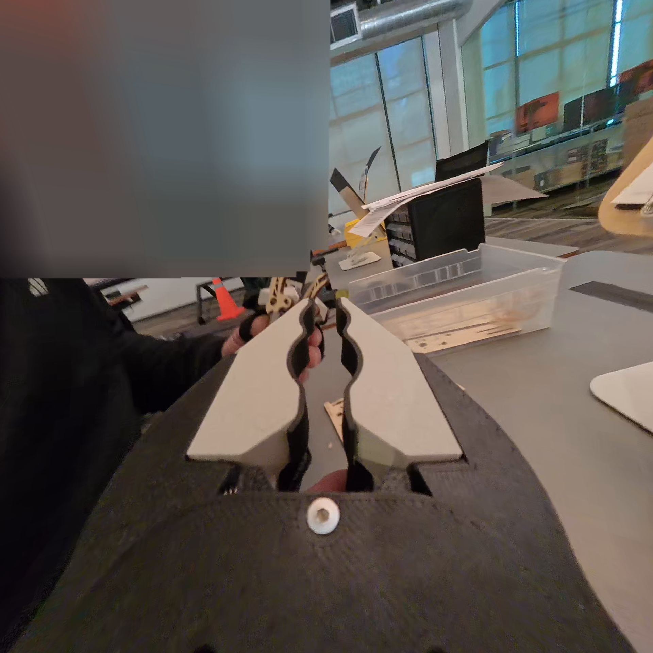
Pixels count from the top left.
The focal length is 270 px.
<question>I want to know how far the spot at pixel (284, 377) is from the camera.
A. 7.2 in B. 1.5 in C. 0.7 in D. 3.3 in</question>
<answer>D.</answer>
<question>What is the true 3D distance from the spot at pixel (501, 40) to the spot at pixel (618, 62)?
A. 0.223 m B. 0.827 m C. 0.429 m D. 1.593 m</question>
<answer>D.</answer>
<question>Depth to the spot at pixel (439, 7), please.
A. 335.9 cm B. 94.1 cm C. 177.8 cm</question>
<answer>A.</answer>
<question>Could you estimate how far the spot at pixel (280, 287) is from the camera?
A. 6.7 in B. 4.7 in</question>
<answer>A.</answer>
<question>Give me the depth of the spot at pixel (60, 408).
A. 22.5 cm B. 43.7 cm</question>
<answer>A.</answer>
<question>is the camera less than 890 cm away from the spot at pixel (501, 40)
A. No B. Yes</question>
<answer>B.</answer>
